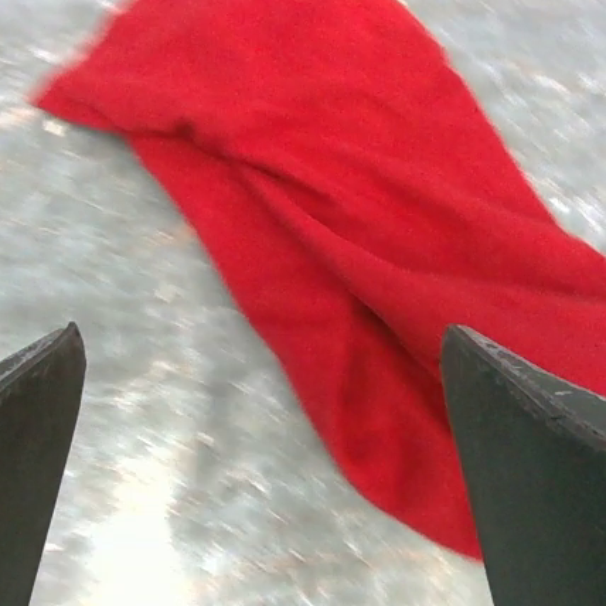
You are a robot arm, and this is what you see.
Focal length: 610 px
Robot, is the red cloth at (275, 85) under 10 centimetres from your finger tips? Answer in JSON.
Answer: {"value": false}
